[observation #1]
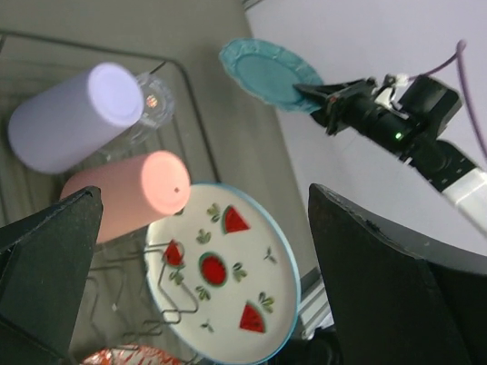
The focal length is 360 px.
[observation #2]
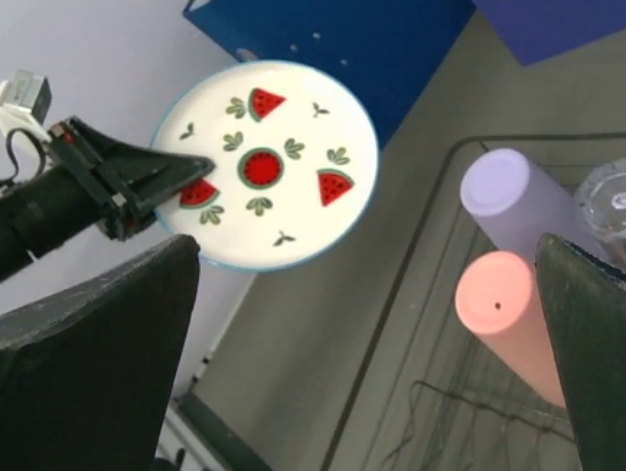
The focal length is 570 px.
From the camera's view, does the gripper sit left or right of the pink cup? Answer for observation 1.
right
